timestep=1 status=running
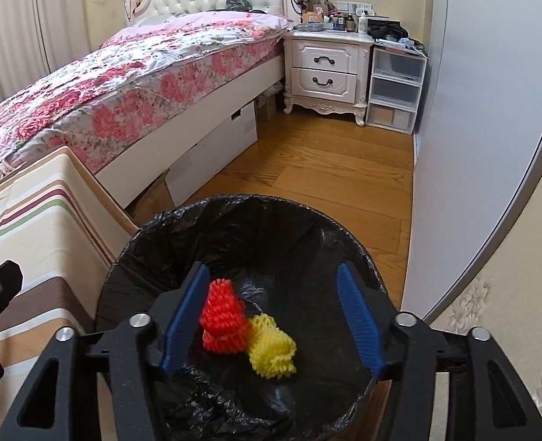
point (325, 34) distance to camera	127.4 centimetres
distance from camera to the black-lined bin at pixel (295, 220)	30.5 centimetres
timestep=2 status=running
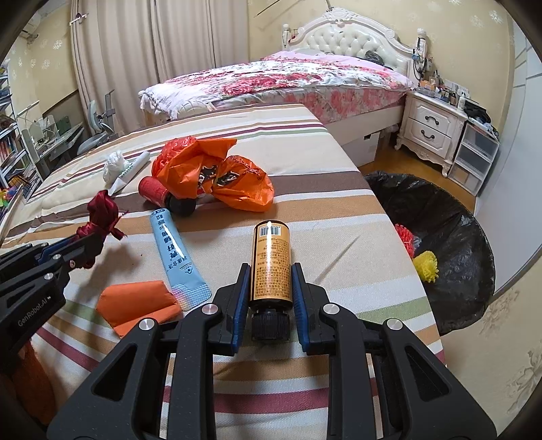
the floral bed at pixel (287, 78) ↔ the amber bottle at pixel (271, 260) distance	83.1 centimetres
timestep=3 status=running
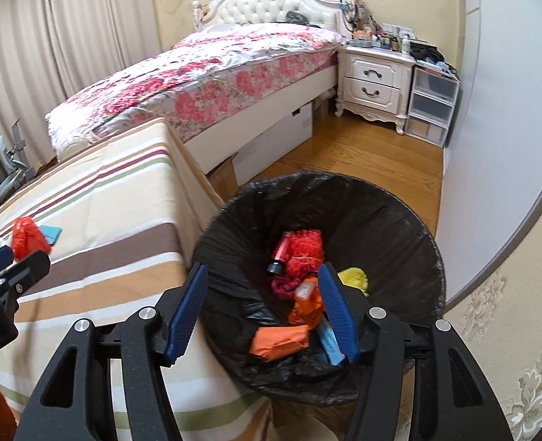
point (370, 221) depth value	30.0 centimetres
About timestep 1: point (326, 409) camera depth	17.9 centimetres
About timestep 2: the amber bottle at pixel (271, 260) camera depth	11.0 centimetres
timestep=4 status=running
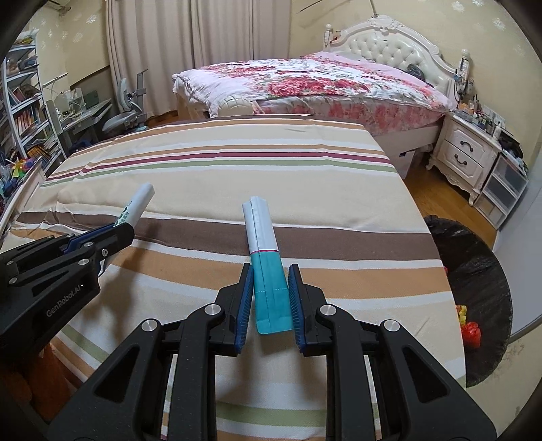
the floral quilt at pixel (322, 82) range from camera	63.4 centimetres
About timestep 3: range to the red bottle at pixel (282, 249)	32.5 centimetres
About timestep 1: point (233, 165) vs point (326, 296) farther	point (233, 165)
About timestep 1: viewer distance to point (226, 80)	105.4 centimetres
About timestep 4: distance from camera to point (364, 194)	19.8 centimetres
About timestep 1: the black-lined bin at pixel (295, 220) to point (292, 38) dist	147.7 centimetres
